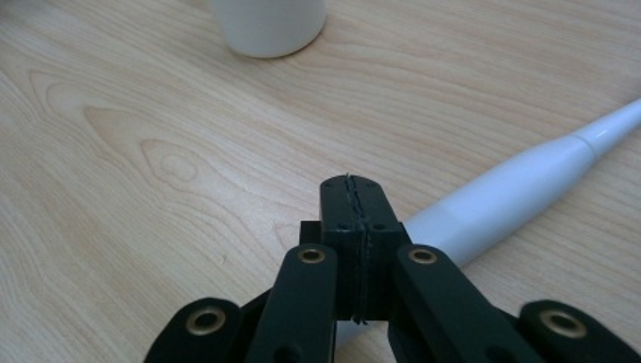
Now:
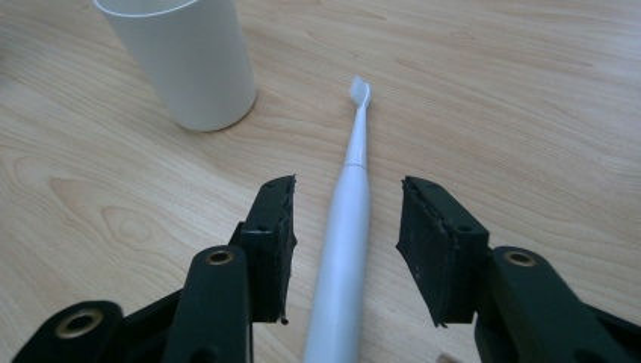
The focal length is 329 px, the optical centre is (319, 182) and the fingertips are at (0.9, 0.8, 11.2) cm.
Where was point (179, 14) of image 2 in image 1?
out of view
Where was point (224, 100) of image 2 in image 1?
[290, 25]
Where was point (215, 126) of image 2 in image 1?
[276, 52]
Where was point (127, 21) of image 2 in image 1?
out of view
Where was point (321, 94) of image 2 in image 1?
[406, 20]
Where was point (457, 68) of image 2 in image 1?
out of view
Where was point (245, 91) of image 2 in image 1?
[315, 15]
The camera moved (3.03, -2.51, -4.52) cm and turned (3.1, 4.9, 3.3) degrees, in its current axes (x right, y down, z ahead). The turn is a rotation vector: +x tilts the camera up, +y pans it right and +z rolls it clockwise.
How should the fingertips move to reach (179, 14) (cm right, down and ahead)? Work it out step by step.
Same point in image 1: out of view, so can't triangulate
Depth by eye ≈ 17.4 cm
Right of the camera = (x - centre x) × depth / focal length = (179 - 319) × 17.4 / 329 = -7.4 cm
Down from the camera = (y - centre y) × depth / focal length = (14 - 182) × 17.4 / 329 = -8.9 cm
Offset = (right, down, depth) - fingertips = (-7.4, -8.9, 17.4) - (0.9, 0.8, 11.2) = (-8.3, -9.7, 6.2) cm
Between the fingers? no
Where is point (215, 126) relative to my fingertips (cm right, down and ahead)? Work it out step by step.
Same point in image 1: (276, 52)
Lens distortion: small
Corrected for the turn = (276, 52) rotated by (-3.1, -4.9, -3.3) degrees = (241, 74)
Shift in y = 74 - 126 = -52 px
Pixels from centre = 74 - 182 = -108 px
Depth = (focal length × move down - pixels from centre × move ahead) / shift = (329 × (-2.51) - (-108) × (-4.52)) / (-52) = (-825.79 - 488.16) / (-52) = -1313.95 / (-52) = 25.3 cm
Right of the camera = (x - centre x) × depth / focal length = (215 - 319) × 25.3 / 329 = -8.0 cm
Down from the camera = (y - centre y) × depth / focal length = (126 - 182) × 25.3 / 329 = -4.3 cm
Offset = (right, down, depth) - fingertips = (-8.0, -4.3, 25.3) - (0.9, 0.8, 11.2) = (-8.9, -5.1, 14.1) cm
Between the fingers? no
